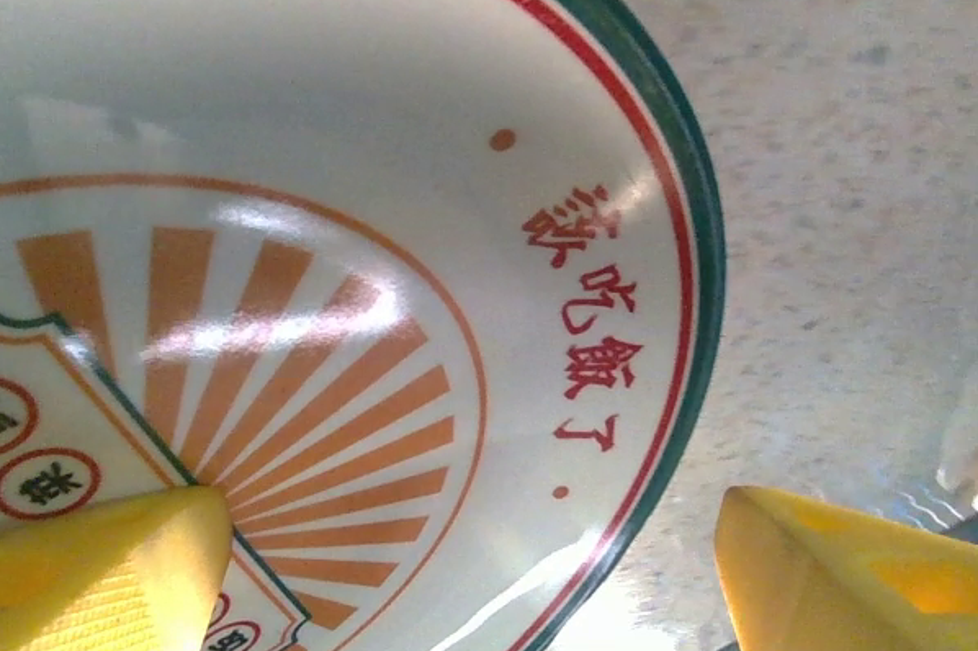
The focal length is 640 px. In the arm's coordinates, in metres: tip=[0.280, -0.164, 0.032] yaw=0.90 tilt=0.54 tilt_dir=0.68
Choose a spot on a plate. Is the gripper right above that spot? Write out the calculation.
Plate: pixel (329, 205)
Spot straight below the gripper: (424, 456)
Offset right in the image ≈ -0.010 m
Offset up in the image ≈ 0.047 m
Image right, in the arm's axes = (cos(yaw), sin(yaw)) = (cos(0.90), sin(0.90)) = (0.622, 0.783)
Image up, in the arm's axes = (-sin(yaw), cos(yaw)) = (-0.783, 0.622)
Move = offset right × image right + offset up × image up = -0.010 × (0.622, 0.783) + 0.047 × (-0.783, 0.622) = (-0.043, 0.021) m
Goal = tip + move = (0.280, -0.164) + (-0.043, 0.021) = (0.237, -0.143) m
Distance to move = √((-0.043)² + 0.021²) = 0.048 m
Lined up (within 0.02 m)? 0.048 ≥ 0.02, so no
